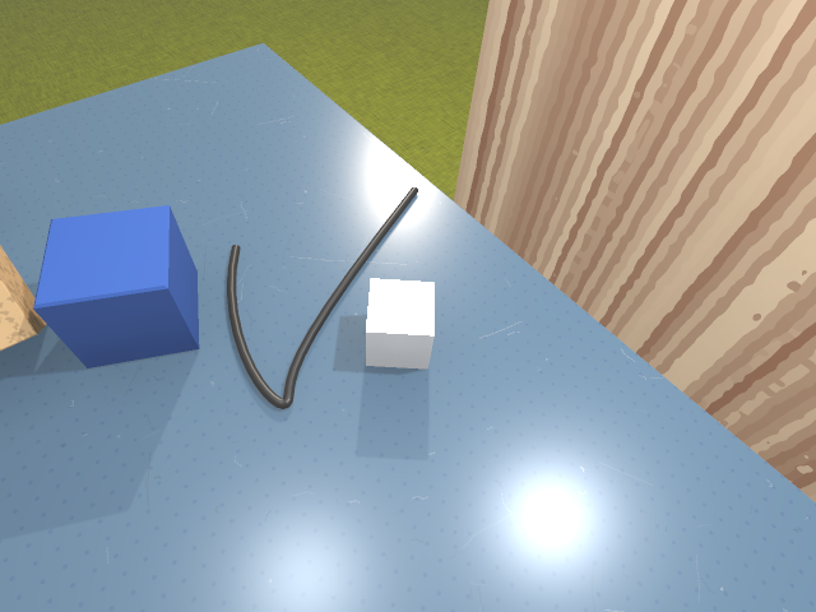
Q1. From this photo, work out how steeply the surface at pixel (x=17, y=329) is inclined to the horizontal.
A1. 48°

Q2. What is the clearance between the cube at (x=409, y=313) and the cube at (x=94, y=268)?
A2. 8.8 cm

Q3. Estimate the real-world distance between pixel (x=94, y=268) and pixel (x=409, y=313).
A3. 14.5 cm

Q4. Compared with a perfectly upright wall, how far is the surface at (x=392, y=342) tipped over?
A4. 0°

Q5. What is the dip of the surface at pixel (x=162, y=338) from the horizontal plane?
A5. 90°

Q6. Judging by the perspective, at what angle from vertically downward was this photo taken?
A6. 36°

